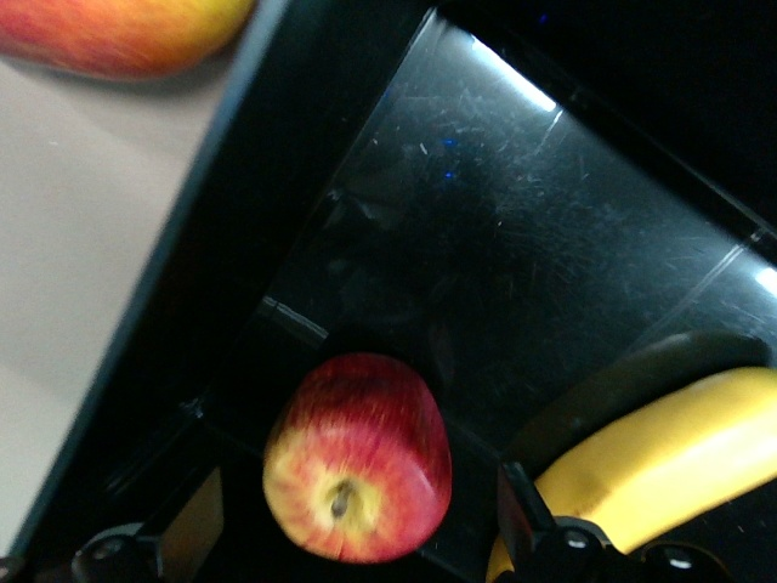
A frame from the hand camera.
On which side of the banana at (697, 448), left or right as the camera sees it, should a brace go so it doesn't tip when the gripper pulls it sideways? Left.
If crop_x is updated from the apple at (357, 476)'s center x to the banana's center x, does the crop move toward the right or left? Right.
